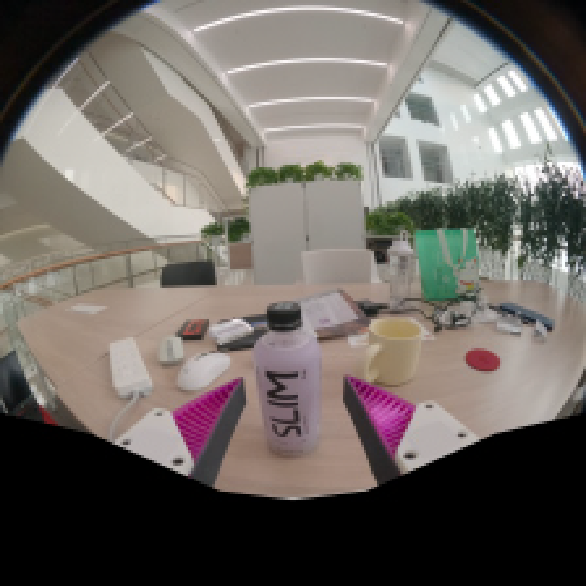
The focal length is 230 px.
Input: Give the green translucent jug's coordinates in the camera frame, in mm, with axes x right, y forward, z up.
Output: (532, 669, 101)
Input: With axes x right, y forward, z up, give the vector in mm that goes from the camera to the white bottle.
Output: (-4, 165, -53)
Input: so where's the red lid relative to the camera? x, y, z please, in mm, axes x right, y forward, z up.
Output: (377, 319, -136)
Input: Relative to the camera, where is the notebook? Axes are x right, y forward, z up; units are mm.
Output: (103, 594, -62)
